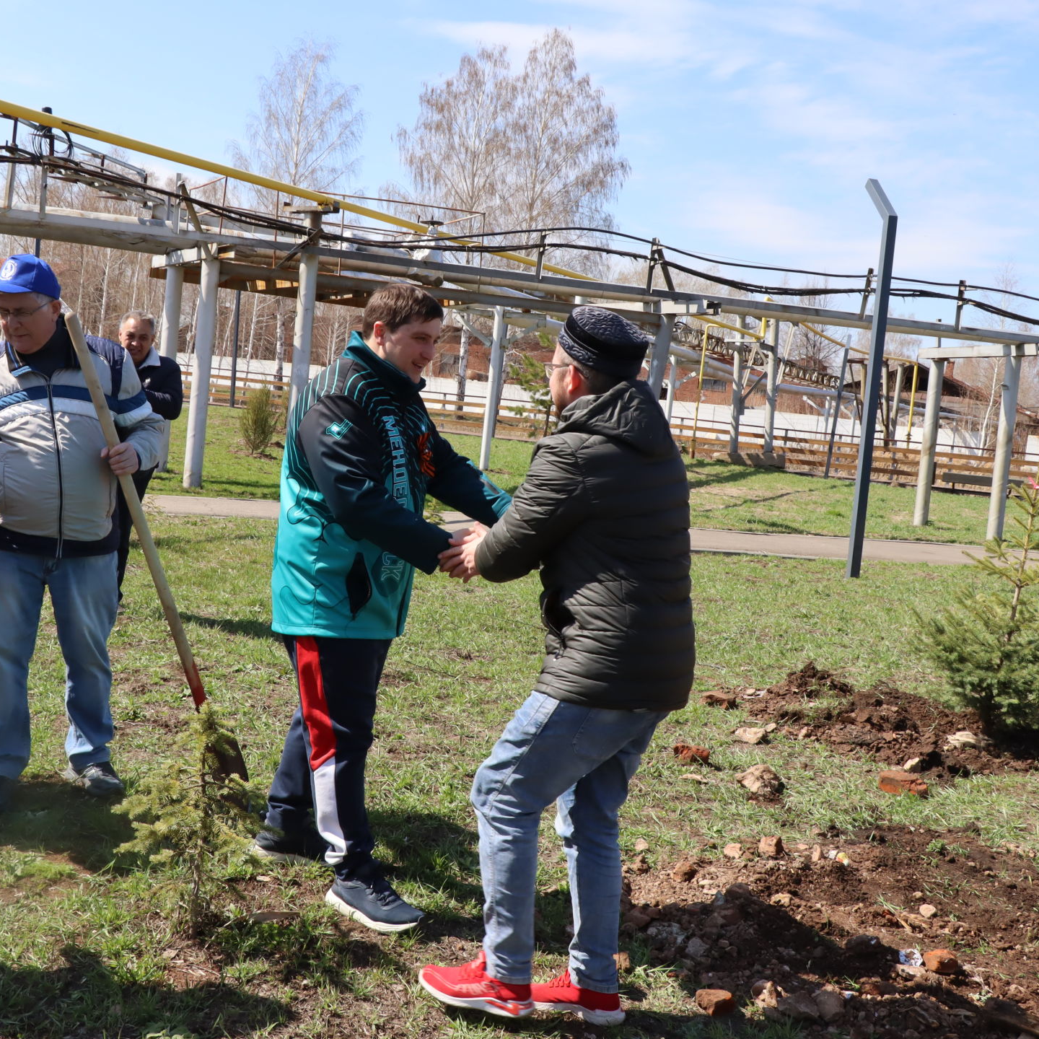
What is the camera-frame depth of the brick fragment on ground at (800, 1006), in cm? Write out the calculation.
Edges: (777, 1008), (818, 1008)
Actual span across the line of sight ~ 11.8 cm
Span in pixels = 818 - 777 = 41 px
Focal length ~ 1040 px
Distance = focal length * actual span / span in pixels = 1040 * 11.8 / 41 = 299.3 cm
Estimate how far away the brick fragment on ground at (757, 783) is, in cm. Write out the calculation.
Edges: (748, 767), (778, 797)
Actual span across the line of sight ~ 19.4 cm
Span in pixels = sqrt((778 - 748)**2 + (797 - 767)**2) = 42 px
Distance = focal length * actual span / span in pixels = 1040 * 19.4 / 42 = 480.4 cm
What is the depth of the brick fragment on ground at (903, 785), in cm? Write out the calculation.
Edges: (878, 779), (928, 786)
Actual span across the line of sight ~ 24.2 cm
Span in pixels = sqrt((928 - 878)**2 + (786 - 779)**2) = 50 px
Distance = focal length * actual span / span in pixels = 1040 * 24.2 / 50 = 503.4 cm
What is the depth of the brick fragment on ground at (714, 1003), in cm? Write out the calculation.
Edges: (695, 1002), (735, 1002)
Actual span across the line of sight ~ 11.6 cm
Span in pixels = 735 - 695 = 40 px
Distance = focal length * actual span / span in pixels = 1040 * 11.6 / 40 = 301.6 cm
